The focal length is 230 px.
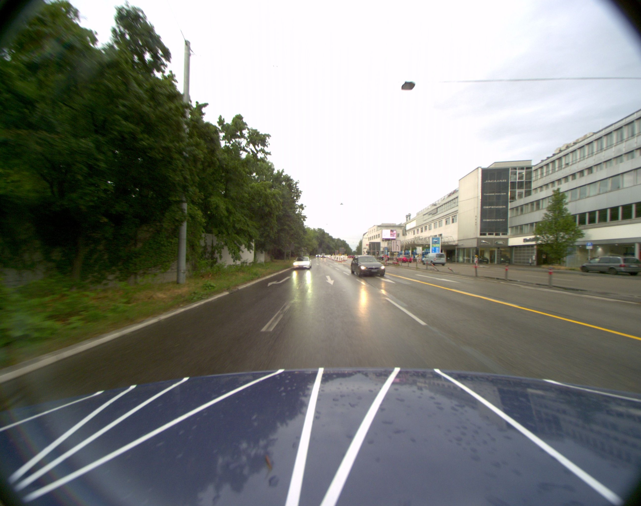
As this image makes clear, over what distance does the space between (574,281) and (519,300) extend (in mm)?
10099

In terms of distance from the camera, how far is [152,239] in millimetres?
10089

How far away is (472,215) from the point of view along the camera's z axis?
46481 mm

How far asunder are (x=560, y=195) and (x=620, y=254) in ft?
35.0

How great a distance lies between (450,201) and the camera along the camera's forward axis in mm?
57431

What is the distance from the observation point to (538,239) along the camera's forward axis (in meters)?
30.4

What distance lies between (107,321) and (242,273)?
12.3 meters

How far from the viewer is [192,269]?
40.7ft

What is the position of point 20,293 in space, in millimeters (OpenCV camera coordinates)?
(-8698, 1090, 6510)

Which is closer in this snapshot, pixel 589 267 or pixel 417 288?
pixel 417 288

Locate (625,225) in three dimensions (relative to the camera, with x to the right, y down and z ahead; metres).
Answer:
(32.26, -3.13, 23.94)

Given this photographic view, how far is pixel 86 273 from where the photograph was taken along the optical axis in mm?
8670

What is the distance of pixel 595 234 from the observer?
2700cm

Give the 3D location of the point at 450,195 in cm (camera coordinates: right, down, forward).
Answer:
(3314, -1543, 5811)

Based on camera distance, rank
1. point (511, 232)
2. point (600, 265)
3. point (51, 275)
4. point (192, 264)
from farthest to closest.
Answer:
point (511, 232), point (600, 265), point (192, 264), point (51, 275)

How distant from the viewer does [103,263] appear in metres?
9.09

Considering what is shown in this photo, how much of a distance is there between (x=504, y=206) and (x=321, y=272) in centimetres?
4338

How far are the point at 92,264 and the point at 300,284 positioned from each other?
29.2 feet

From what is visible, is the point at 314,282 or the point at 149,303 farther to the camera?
the point at 314,282

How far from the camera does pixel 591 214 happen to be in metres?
30.0

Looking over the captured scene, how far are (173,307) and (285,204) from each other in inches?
928

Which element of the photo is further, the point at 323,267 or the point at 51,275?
the point at 323,267

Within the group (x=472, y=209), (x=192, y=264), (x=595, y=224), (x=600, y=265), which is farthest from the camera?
(x=472, y=209)
